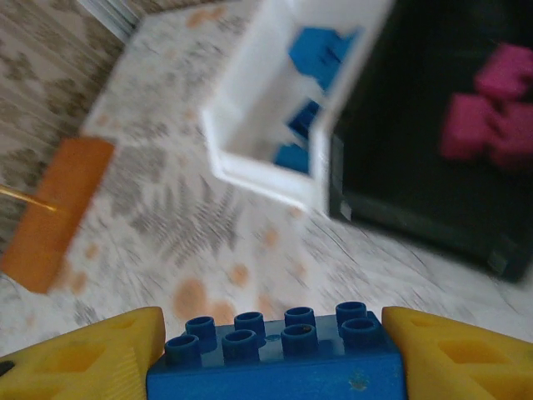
* **camera range to the blue lego at (341,356):** 3 in
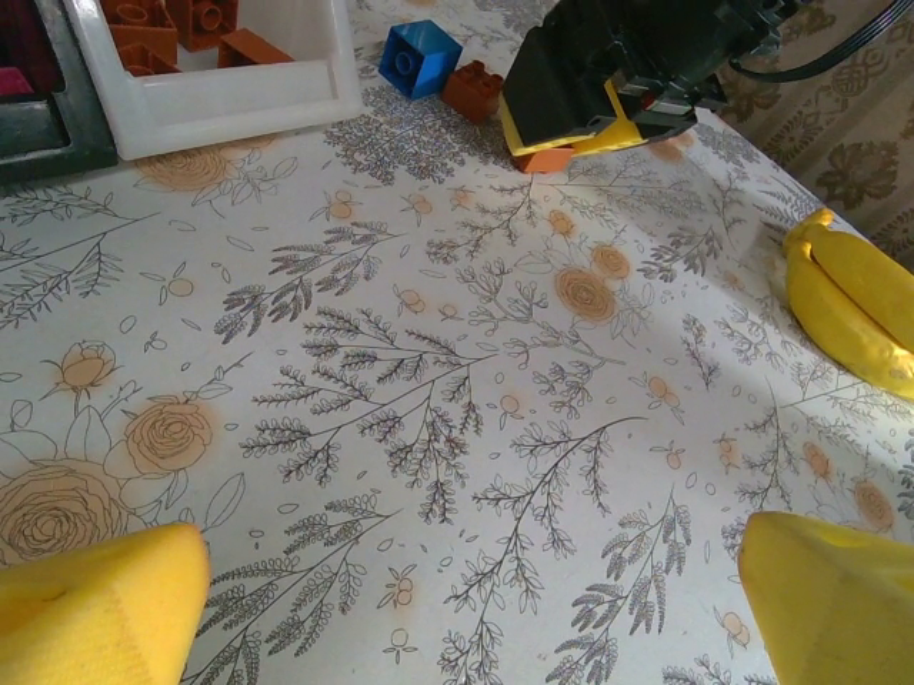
* **camera range to the blue lego at (420,57):** 14 in
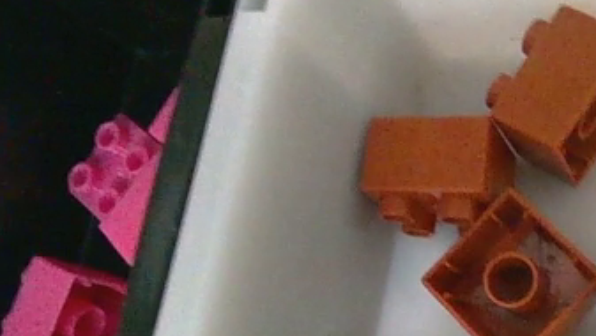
* **camera range to the orange-brown brick at (428,168):** 7 in
